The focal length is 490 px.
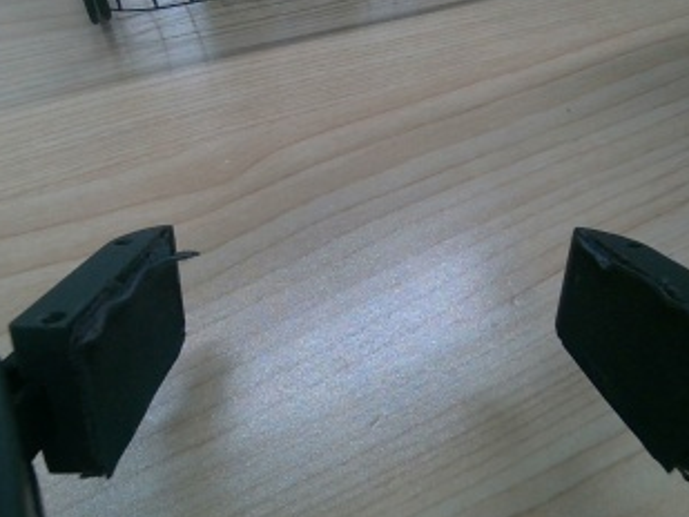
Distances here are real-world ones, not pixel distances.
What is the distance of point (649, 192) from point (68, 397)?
16.9 centimetres

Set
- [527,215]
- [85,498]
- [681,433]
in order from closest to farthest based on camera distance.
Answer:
1. [681,433]
2. [85,498]
3. [527,215]

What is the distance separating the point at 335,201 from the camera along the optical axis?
0.15m

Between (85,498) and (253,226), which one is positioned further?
(253,226)

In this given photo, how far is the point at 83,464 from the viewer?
2.81 inches

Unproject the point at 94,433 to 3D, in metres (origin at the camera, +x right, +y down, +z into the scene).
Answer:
(-0.037, 0.026, 0.070)

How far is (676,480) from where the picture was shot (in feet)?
0.36

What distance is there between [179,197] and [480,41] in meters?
0.13

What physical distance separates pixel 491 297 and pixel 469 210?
2.9cm

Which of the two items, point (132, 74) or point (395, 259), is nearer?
point (395, 259)

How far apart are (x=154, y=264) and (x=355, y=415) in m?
0.06

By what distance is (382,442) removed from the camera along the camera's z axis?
0.11 m

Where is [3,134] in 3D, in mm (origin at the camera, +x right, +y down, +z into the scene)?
(-107, -39, 150)

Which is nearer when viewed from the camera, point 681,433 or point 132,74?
point 681,433

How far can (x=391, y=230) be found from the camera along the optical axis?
14.2 centimetres

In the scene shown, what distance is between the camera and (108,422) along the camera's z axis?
74mm

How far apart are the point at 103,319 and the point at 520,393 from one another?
9.5 cm

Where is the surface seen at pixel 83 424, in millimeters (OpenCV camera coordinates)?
(-38, 24, 70)

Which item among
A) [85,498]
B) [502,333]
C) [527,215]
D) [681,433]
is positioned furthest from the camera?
[527,215]

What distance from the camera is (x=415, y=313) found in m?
0.13

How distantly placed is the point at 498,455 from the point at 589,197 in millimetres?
88

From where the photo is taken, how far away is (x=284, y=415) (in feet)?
0.37

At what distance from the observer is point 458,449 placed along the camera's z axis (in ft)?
0.36
